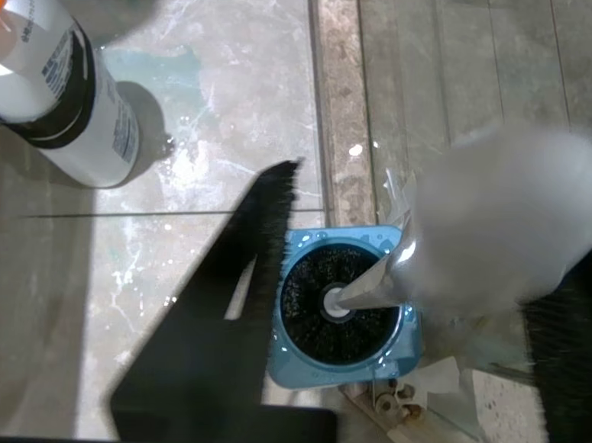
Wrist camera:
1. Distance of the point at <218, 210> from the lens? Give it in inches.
20 in
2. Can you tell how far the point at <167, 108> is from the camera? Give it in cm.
51 cm
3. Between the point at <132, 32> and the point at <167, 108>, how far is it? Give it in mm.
90 mm
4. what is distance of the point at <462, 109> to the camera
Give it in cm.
52 cm
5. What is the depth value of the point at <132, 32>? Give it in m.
0.52 m
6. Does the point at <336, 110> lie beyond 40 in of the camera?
nope
